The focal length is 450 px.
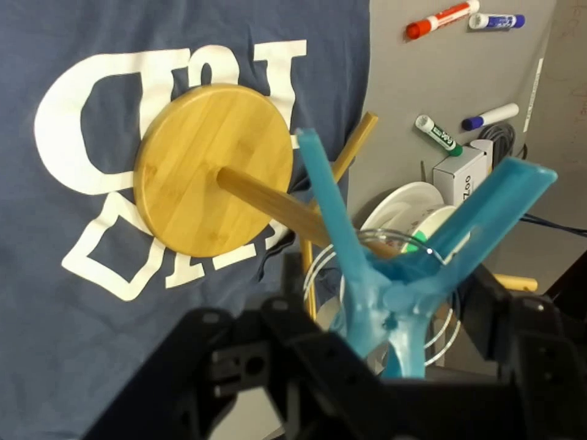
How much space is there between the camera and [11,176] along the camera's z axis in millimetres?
308

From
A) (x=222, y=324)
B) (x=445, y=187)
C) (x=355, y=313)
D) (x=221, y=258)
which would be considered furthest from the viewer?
(x=445, y=187)

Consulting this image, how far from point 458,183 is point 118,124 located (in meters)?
0.503

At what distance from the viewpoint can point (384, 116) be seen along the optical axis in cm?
55.2

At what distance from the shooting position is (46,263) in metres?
0.346

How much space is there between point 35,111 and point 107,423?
28.2 centimetres

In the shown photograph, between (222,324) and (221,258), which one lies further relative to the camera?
(221,258)

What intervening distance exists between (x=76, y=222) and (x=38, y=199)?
0.034 m

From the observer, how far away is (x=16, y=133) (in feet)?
0.983

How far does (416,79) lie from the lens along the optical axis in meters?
0.565

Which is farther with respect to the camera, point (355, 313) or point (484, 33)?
point (484, 33)

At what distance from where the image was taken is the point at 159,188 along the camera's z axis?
0.371m

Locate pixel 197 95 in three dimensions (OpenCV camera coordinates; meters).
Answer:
(-0.078, -0.101, 0.362)

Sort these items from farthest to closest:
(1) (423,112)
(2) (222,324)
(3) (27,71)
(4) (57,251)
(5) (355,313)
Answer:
(1) (423,112), (4) (57,251), (3) (27,71), (5) (355,313), (2) (222,324)

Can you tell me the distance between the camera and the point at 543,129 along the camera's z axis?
4.104 feet

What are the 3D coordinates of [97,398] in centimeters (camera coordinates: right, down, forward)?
(-18.8, 17.2, 43.0)

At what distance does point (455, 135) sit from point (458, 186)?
0.077 meters

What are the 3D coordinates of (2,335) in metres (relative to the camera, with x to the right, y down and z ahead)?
(-0.225, 0.090, 0.347)

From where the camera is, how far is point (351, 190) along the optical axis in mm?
568

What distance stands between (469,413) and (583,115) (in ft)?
4.369

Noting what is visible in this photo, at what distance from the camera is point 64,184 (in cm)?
33.1

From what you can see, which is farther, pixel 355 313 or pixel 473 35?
pixel 473 35

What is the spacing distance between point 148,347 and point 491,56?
60.2 centimetres
